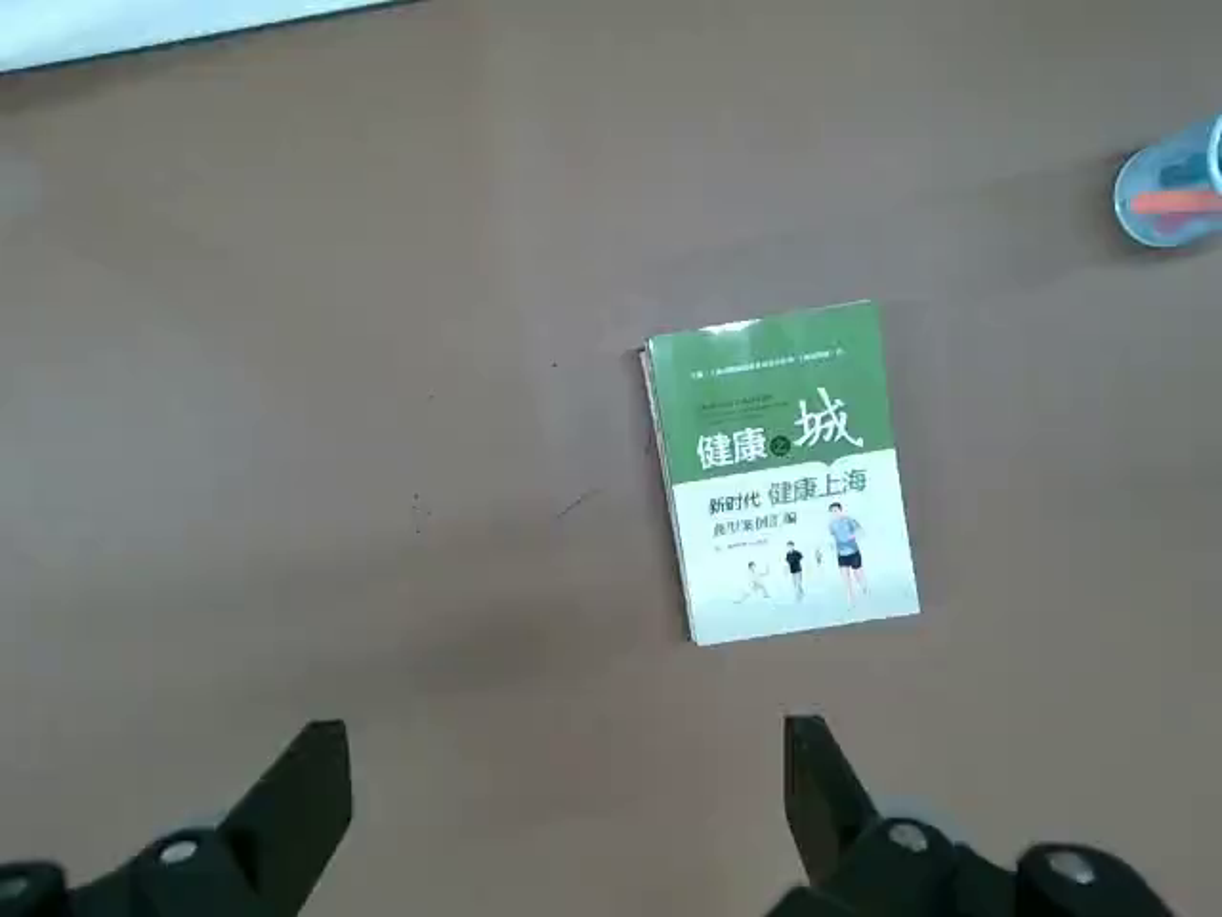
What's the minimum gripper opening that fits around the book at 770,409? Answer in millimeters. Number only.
176

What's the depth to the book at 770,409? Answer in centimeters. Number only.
55.7

